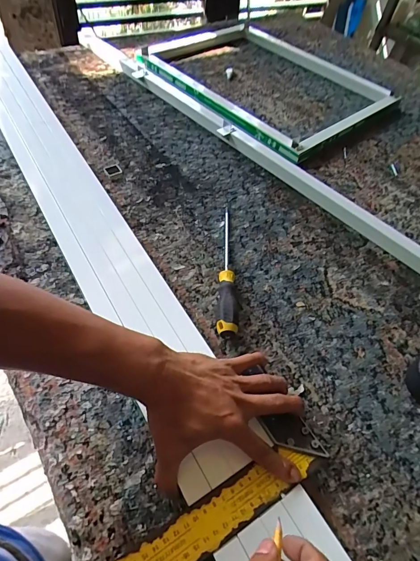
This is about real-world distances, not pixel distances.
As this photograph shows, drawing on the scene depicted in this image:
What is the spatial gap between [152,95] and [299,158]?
1.275 ft

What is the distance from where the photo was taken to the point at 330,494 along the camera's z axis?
0.355 meters

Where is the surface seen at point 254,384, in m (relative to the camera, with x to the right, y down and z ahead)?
(0.045, 0.105, 0.354)

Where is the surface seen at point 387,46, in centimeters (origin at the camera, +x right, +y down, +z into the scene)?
(104.3, -137.1, 204.8)

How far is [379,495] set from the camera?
357 millimetres

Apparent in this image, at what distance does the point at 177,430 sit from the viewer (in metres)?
0.311

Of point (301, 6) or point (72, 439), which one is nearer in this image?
point (72, 439)

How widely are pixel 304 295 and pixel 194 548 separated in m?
0.328

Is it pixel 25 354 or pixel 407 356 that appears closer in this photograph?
pixel 25 354

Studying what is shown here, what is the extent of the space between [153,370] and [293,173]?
0.512 meters

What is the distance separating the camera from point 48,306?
0.279 m

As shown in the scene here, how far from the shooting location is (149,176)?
638 mm

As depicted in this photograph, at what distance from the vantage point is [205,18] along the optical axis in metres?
1.862

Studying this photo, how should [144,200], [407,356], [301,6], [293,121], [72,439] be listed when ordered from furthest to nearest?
[301,6], [293,121], [144,200], [407,356], [72,439]

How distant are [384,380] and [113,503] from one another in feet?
1.105

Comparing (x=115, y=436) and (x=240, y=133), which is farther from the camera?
(x=240, y=133)

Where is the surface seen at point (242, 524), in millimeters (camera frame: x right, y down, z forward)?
(29, 219, 313)

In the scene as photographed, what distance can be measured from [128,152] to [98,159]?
0.202ft

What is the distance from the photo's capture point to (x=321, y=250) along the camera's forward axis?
0.562 meters

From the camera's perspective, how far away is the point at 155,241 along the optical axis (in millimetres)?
545

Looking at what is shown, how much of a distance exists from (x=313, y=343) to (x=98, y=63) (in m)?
0.883

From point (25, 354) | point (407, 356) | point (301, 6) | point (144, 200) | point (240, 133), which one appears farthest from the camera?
point (301, 6)

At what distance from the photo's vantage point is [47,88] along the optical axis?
801mm
